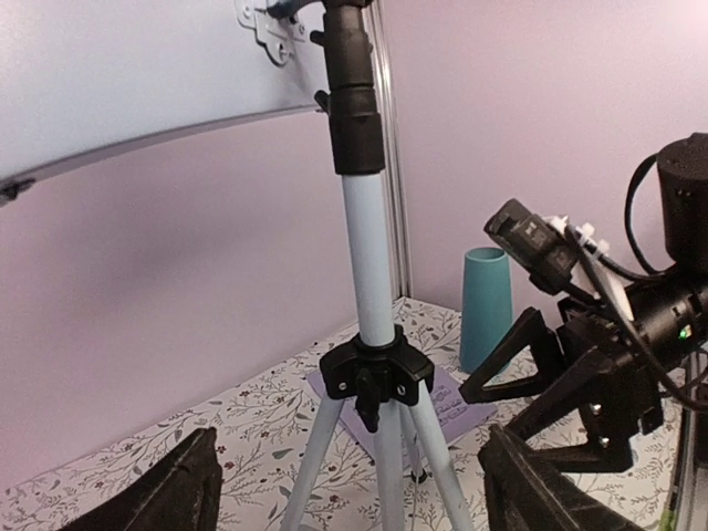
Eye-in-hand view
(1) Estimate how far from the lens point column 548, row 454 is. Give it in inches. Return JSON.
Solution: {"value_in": 6.1}
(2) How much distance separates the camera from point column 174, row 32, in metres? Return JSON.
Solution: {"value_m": 0.101}
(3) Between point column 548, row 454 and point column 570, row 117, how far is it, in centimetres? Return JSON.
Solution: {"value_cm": 64.4}
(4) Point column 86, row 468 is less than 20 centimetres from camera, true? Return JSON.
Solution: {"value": false}
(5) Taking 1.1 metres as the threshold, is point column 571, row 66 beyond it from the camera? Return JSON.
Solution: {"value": false}
